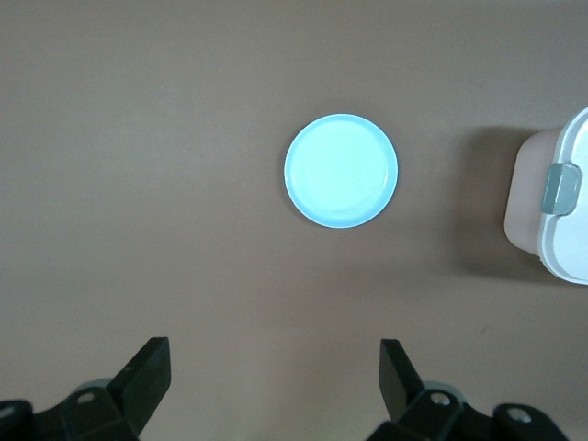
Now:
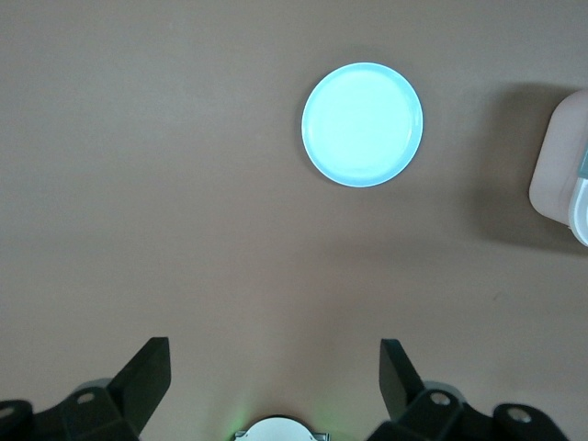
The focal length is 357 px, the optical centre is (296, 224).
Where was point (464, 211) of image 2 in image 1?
[444, 247]
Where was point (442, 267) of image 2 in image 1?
[427, 303]
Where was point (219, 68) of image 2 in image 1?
[206, 123]
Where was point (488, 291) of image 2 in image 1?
[475, 325]
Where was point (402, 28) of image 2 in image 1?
[373, 82]
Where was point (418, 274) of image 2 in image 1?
[405, 310]
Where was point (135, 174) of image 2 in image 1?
[128, 222]
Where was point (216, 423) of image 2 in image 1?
out of view
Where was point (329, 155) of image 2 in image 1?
[311, 199]
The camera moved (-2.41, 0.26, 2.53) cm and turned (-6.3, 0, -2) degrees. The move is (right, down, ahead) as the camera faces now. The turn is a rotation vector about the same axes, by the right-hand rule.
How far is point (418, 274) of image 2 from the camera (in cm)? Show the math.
Match in image 1: (405, 310)
Lens distortion: small
Corrected for the turn = (405, 310) rotated by (6.3, 0, 2) degrees = (400, 273)
Parallax in x = 400 - 418 = -18 px
Pixels from centre = 400 - 296 = 104 px
Depth = (focal length * move right - pixels from centre * move ahead) / parallax = (357 * (-2.41) - 104 * 2.53) / (-18) = (-860.37 - 263.12) / (-18) = -1123.49 / (-18) = 62.4 cm
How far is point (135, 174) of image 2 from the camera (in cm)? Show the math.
Match in image 1: (128, 222)
Lens distortion: small
Corrected for the turn = (128, 222) rotated by (6.3, 0, 2) degrees = (128, 177)
Parallax in x = 128 - 135 = -7 px, too small to triangulate
Depth by eye ~ 58.6 cm
